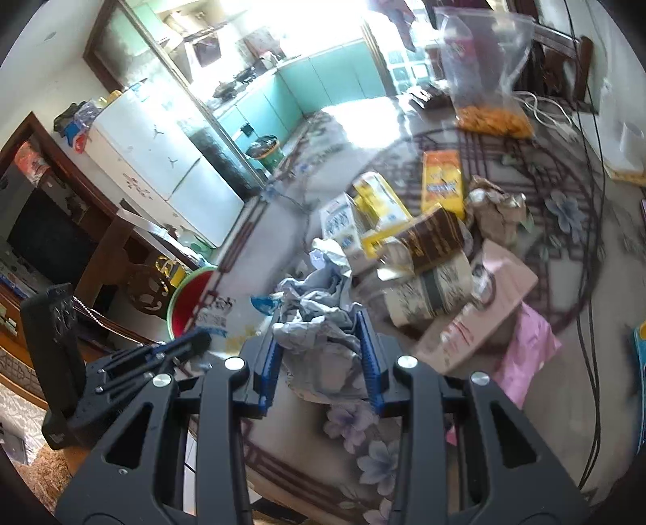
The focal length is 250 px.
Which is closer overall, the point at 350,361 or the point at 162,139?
the point at 350,361

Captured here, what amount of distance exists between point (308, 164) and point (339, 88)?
94.67 inches

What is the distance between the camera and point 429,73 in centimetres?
83.9

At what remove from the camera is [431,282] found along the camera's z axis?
0.686 feet

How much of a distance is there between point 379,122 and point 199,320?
0.587m

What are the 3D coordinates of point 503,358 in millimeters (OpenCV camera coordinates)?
(185, 108, 186)

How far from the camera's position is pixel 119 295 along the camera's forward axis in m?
2.471

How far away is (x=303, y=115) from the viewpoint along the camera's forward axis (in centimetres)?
275.5

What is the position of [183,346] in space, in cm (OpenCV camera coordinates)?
(-11.2, 7.6, 16.9)

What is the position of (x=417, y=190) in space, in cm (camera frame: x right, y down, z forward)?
(15.0, -9.8, 36.1)

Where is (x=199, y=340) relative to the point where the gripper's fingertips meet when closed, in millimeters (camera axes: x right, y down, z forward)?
(-103, 37, 51)

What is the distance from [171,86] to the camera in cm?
125.0

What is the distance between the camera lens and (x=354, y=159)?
478mm

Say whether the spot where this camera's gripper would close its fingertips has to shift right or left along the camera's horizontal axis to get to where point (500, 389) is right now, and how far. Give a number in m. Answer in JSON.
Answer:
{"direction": "right", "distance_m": 0.057}

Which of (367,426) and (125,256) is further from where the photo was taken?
(125,256)

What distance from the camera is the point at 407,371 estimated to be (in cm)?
7.2

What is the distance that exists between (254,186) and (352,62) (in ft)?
5.399

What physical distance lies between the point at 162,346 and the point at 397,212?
0.954ft

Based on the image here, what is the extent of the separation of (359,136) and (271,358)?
21.63 inches

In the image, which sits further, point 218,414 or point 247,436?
point 247,436

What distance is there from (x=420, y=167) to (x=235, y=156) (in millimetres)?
1732

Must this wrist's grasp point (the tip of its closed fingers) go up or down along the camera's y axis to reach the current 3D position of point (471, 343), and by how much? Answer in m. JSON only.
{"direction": "down", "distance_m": 0.042}

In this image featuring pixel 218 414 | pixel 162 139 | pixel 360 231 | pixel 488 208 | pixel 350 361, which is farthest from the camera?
pixel 162 139

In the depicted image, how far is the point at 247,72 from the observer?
211.9 cm

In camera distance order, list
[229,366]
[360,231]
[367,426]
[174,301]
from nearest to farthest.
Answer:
1. [229,366]
2. [367,426]
3. [360,231]
4. [174,301]

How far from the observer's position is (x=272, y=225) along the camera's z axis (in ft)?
1.543

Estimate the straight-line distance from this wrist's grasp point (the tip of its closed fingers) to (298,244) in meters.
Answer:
0.286
